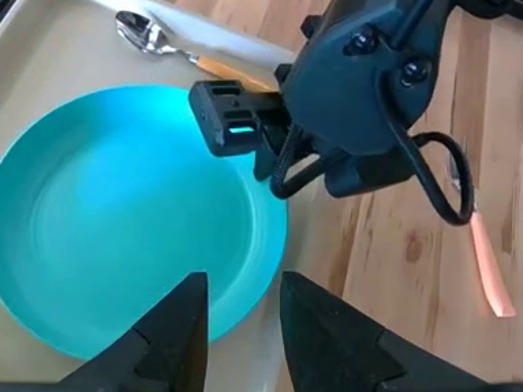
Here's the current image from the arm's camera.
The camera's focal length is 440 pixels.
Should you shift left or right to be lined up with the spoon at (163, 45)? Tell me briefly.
Left.
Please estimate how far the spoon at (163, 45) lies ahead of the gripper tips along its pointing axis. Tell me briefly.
16.3 inches or so.
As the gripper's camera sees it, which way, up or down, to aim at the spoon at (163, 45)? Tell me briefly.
Up from the camera's view.
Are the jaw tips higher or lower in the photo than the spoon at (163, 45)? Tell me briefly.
The jaw tips are lower in the photo.
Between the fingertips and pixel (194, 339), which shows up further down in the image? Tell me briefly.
In the image, pixel (194, 339) appears further down.
